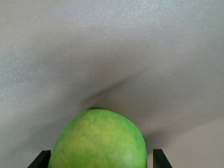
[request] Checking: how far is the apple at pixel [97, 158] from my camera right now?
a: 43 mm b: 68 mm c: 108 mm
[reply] c
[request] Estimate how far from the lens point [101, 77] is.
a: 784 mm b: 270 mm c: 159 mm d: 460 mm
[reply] c
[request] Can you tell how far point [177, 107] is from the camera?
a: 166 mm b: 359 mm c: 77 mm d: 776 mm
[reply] a
